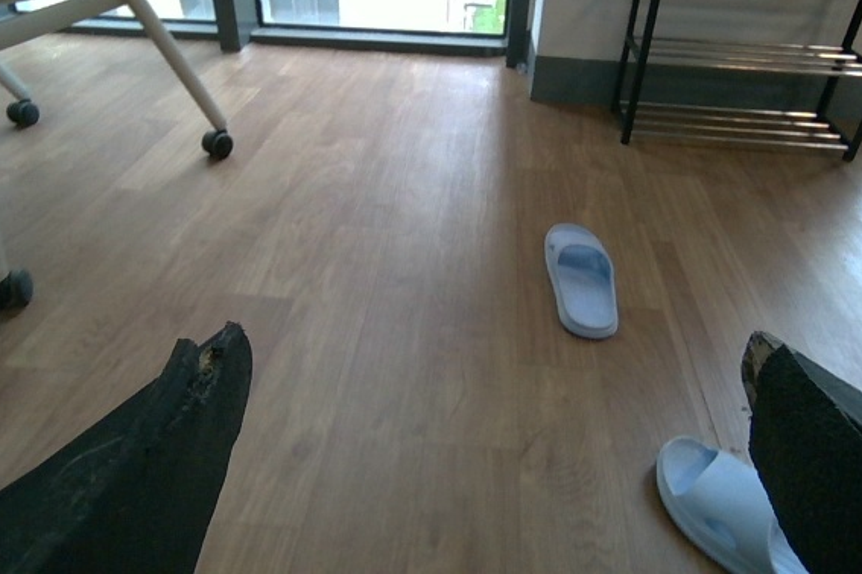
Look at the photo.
To move the view from the pale blue slide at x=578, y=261 over to the castor wheel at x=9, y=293, should the frame pan right or left? Left
What sign is the castor wheel's horizontal offset from centre if leftward counts as positive, negative or positive? Positive
